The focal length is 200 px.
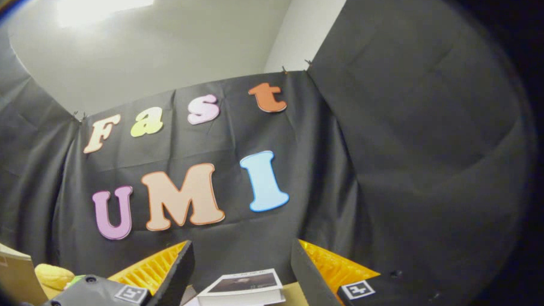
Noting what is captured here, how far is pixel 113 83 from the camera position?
1814mm

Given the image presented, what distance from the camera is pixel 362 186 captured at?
860 millimetres

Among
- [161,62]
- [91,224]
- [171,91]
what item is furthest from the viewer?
[161,62]

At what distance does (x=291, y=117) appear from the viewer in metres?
1.12

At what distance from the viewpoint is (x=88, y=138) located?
97.3 cm

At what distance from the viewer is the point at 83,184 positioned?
77.0 cm

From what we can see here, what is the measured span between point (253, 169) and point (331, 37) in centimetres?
109.7

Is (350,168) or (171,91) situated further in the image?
(171,91)

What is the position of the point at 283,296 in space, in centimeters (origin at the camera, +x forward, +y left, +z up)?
(28.5, -3.5, -31.5)

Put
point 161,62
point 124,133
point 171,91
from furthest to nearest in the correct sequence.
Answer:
point 161,62 > point 171,91 > point 124,133

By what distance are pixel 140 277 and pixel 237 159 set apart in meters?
0.92

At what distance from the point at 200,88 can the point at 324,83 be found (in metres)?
0.86

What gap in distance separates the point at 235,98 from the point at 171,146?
543mm

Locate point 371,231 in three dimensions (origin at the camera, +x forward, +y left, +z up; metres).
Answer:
(0.753, -0.471, -0.391)

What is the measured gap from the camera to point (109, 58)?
147.7 centimetres

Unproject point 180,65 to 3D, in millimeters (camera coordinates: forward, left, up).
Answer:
(2187, 1168, 1371)

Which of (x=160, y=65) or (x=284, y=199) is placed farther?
(x=160, y=65)

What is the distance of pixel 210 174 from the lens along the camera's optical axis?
0.92 meters

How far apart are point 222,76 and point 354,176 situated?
2.53 m

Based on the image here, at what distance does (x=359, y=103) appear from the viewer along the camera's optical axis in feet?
2.98

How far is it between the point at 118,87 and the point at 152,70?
533mm

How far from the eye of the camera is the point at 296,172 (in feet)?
2.98

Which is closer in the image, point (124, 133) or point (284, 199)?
point (284, 199)
